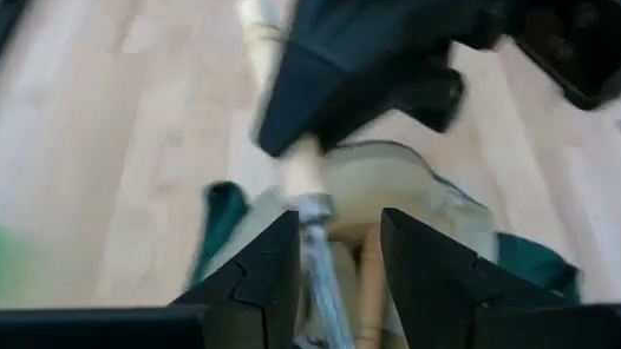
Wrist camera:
L/R of the wooden handle seen at (263,35) w.r.t. gripper: left
camera-to-wooden handle seen at (263,35) distance (centimetres): 15
